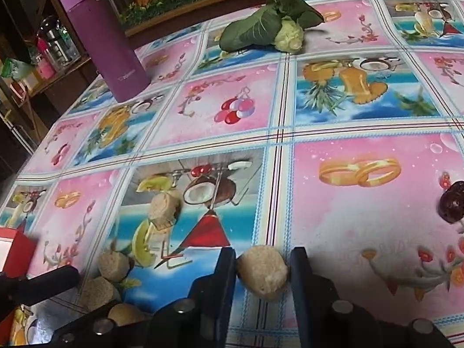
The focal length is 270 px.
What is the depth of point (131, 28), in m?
1.096
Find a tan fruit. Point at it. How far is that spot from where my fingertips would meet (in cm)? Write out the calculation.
Where the fingertips would meet: pixel (263, 263), depth ≈ 12.9 cm
Tan fruit: pixel (263, 273), depth ≈ 12.3 cm
Ahead = object depth − fingertip depth = 12.3 − 12.9 = -0.6 cm
Right of the fingertips ≈ 0.0 cm
Down from the fingertips ≈ 0.3 cm
Total distance = √(ahead² + right² + down²) = √((-0.6)² + 0.0² + 0.3²) = 0.7 cm
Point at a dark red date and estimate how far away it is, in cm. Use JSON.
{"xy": [455, 202], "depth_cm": 11.8}
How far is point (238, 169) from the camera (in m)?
0.195
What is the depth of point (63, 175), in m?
0.280
